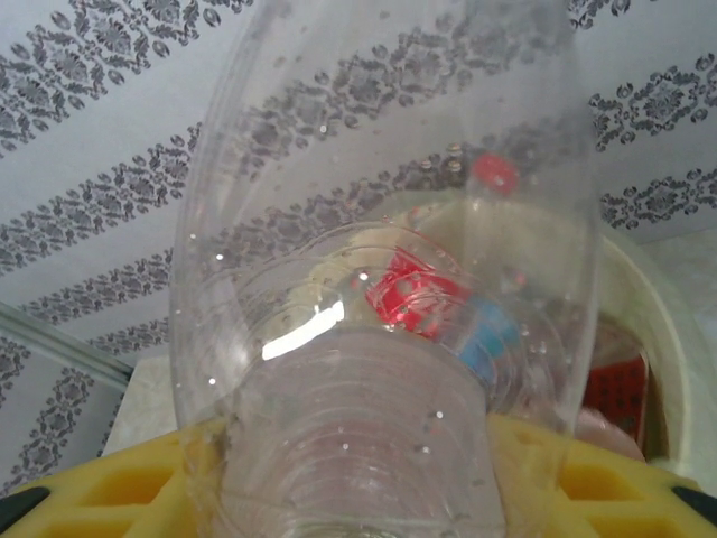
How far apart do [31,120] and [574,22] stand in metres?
0.53

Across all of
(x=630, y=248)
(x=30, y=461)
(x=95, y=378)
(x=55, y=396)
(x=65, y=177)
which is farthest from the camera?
(x=95, y=378)

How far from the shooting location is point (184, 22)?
371mm

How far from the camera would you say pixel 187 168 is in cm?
49.7

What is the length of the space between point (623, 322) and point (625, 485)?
241mm

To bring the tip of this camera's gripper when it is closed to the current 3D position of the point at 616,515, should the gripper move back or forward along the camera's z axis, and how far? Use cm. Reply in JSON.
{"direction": "back", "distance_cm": 3.5}

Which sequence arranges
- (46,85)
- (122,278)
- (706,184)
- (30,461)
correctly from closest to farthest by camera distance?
(46,85), (706,184), (122,278), (30,461)

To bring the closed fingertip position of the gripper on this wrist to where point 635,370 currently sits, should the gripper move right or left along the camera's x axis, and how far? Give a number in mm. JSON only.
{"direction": "right", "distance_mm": 158}

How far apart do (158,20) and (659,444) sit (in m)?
0.46

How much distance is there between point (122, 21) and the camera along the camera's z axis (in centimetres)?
37.3

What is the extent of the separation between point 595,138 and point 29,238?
2.376ft

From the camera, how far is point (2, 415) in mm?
737

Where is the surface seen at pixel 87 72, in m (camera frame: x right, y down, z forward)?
(-0.255, -0.190, 0.411)

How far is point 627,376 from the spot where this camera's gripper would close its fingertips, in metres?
0.22

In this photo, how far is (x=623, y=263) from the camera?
238mm

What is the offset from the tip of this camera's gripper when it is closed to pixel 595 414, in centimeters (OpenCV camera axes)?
(12.1, 3.7, 13.1)

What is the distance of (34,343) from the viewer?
797 mm

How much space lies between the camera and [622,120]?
0.42 meters

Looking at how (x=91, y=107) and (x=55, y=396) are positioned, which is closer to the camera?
(x=91, y=107)

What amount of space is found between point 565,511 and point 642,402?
244 mm

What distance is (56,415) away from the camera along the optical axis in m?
0.81

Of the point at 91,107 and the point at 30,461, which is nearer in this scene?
the point at 91,107

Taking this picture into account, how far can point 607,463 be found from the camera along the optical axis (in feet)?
0.23

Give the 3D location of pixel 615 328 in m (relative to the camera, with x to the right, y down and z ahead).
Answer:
(0.165, 0.035, 0.280)

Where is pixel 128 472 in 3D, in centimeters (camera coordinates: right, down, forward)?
(-3.7, 3.2, 7.0)

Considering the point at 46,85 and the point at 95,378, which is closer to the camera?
the point at 46,85

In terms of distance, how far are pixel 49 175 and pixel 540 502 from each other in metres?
0.62
